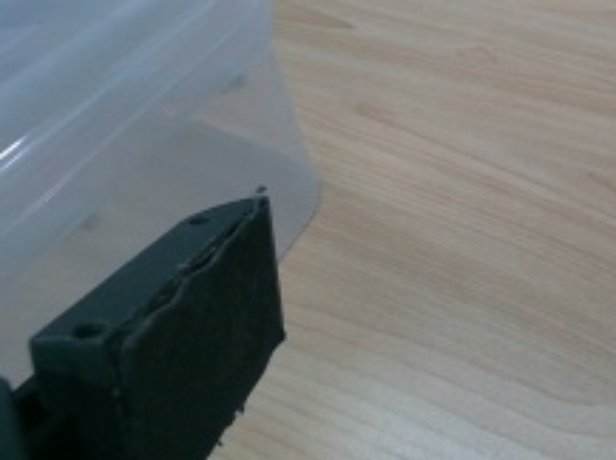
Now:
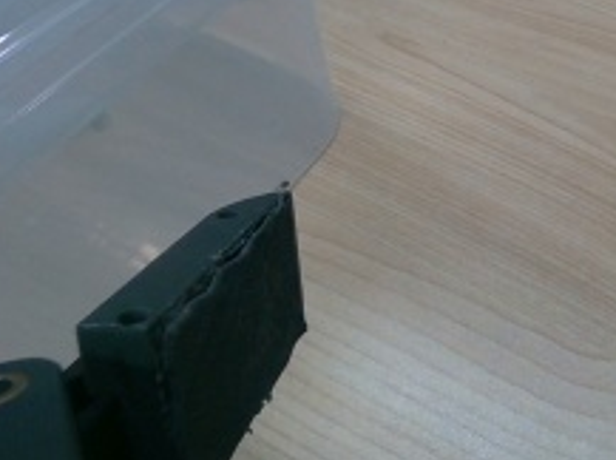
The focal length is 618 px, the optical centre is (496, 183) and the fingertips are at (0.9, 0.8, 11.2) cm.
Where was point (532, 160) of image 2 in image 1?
[506, 215]
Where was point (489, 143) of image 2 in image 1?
[464, 202]
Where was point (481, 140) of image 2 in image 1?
[456, 200]
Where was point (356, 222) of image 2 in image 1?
[341, 290]
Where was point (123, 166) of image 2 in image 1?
[115, 258]
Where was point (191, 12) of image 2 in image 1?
[177, 108]
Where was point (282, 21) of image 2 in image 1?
[259, 104]
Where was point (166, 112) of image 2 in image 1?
[154, 203]
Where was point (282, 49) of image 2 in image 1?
[260, 133]
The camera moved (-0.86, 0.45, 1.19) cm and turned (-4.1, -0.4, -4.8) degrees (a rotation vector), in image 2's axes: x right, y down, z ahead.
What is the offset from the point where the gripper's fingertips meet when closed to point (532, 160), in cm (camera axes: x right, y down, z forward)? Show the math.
Match in image 1: (506, 215)
Lens distortion: small
Without the rotation = (506, 215) rotated by (4.1, 0.4, 4.8) degrees = (509, 172)
Shift in x = 509 - 532 = -23 px
Pixels from centre = 509 - 496 = 13 px
Depth = (focal length * move right - pixels from centre * move ahead) / shift = (618 * (-0.86) - 13 * 1.19) / (-23) = (-531.48 - 15.47) / (-23) = -546.95 / (-23) = 23.8 cm
Right of the camera = (x - centre x) * depth / focal length = (532 - 496) * 23.8 / 618 = 1.4 cm
Down from the camera = (y - centre y) * depth / focal length = (160 - 183) * 23.8 / 618 = -0.9 cm
Offset = (right, down, depth) - fingertips = (1.4, -0.9, 23.8) - (0.9, 0.8, 11.2) = (0.5, -1.7, 12.6) cm
Is that point where the fingertips would close? no
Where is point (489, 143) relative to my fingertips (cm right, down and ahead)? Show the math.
Match in image 1: (464, 202)
Lens distortion: small
Without the rotation = (464, 202) rotated by (4.1, 0.4, 4.8) degrees = (469, 155)
Shift in x = 469 - 489 = -20 px
Pixels from centre = 469 - 496 = -27 px
Depth = (focal length * move right - pixels from centre * move ahead) / shift = (618 * (-0.86) - (-27) * 1.19) / (-20) = (-531.48 - (-32.13)) / (-20) = -499.35 / (-20) = 25.0 cm
Right of the camera = (x - centre x) * depth / focal length = (489 - 496) * 25.0 / 618 = -0.3 cm
Down from the camera = (y - centre y) * depth / focal length = (143 - 183) * 25.0 / 618 = -1.6 cm
Offset = (right, down, depth) - fingertips = (-0.3, -1.6, 25.0) - (0.9, 0.8, 11.2) = (-1.2, -2.4, 13.8) cm
Is that point where the fingertips would close? no
